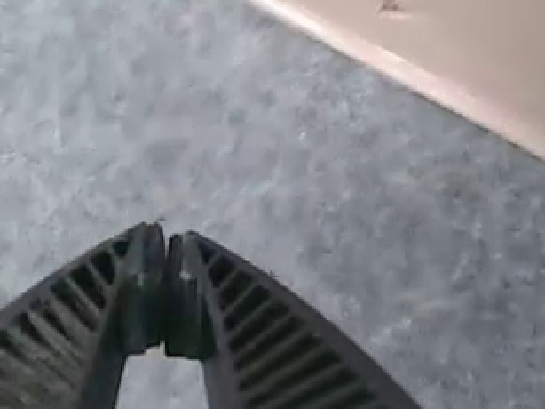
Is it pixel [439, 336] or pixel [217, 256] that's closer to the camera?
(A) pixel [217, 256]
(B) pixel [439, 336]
A

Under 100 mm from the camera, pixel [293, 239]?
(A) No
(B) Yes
A

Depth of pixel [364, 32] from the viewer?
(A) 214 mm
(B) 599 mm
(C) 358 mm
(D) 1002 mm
A

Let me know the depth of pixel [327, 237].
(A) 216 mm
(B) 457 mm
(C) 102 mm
A

